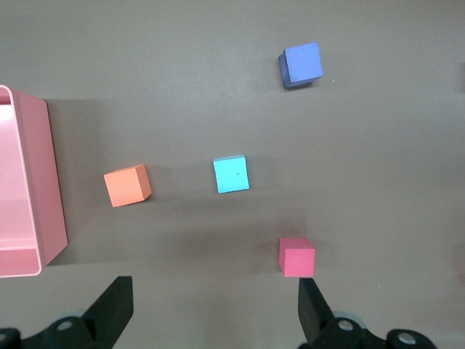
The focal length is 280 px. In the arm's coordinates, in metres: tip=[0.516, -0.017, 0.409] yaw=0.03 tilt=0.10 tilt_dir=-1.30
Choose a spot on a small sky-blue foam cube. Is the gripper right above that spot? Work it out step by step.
Small sky-blue foam cube: pixel (231, 167)
Going straight down, the gripper lands at: (224, 175)
Error right in the image ≈ 0.012 m
Error up in the image ≈ 0.015 m
Image right, in the arm's axes = (cos(yaw), sin(yaw)) = (cos(0.03), sin(0.03)) = (1.000, 0.030)
Image up, in the arm's axes = (-sin(yaw), cos(yaw)) = (-0.030, 1.000)
Move = error right · image right + error up · image up = 0.012 · (1.000, 0.030) + 0.015 · (-0.030, 1.000) = (0.012, 0.015) m
New position = tip + move = (0.516, -0.017) + (0.012, 0.015) = (0.528, -0.002) m
Distance to move = √(0.012² + 0.015²) = 0.019 m
Lined up (within 0.02 m)? 0.019 < 0.02, so yes
